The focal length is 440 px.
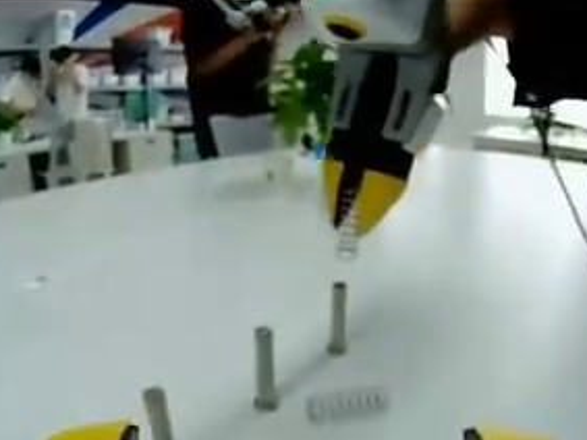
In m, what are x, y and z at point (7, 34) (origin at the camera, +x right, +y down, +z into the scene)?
(-3.200, -2.070, 3.813)

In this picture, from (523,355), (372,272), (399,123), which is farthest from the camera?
(372,272)

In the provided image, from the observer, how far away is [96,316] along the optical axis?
39.1 cm

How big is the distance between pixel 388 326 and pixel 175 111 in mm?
4221

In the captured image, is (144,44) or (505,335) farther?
(144,44)

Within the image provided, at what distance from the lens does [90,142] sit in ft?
8.958

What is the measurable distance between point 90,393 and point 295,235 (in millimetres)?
422

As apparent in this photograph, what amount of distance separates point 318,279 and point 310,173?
713mm

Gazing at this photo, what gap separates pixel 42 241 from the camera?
24.43 inches

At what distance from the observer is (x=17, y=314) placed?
385mm

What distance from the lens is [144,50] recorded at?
13.305ft

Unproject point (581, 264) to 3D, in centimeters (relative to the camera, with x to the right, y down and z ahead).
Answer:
(39.4, 6.0, 50.6)

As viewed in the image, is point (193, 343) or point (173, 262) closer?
point (193, 343)

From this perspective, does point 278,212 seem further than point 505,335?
Yes

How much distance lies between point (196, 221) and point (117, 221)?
15.2 centimetres

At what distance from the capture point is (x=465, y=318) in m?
0.384

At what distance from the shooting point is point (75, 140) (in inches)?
105.82

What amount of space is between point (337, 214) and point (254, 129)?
4.261ft

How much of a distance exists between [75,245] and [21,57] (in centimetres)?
473.1

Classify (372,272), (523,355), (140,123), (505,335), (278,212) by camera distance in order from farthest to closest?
(140,123), (278,212), (372,272), (505,335), (523,355)

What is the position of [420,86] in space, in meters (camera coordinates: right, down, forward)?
(0.079, -0.084, 0.258)

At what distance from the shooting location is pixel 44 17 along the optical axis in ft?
13.402

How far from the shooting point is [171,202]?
88.6cm
